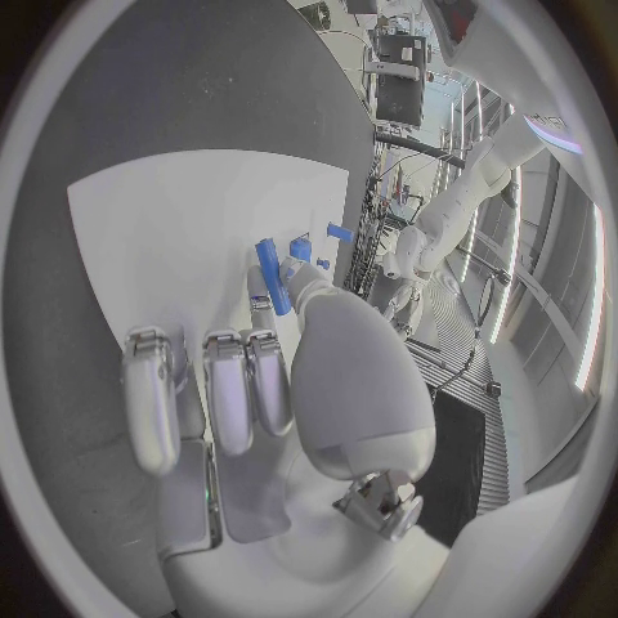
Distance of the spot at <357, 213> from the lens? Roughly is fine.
49 cm

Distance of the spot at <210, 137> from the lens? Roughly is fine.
8 cm

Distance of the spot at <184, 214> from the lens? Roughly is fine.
8 cm

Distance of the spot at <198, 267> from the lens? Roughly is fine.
10 cm

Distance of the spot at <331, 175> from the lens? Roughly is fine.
25 cm

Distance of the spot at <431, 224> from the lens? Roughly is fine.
34 cm

